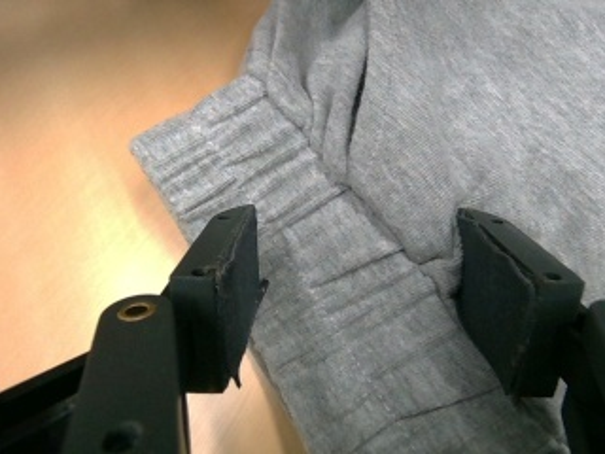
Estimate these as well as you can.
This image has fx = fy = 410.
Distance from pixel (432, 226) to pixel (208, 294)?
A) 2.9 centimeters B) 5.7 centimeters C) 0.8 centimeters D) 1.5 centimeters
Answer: B
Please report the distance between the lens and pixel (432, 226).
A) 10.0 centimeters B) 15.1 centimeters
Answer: A
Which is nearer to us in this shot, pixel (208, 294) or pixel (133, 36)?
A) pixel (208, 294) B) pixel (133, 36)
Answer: A
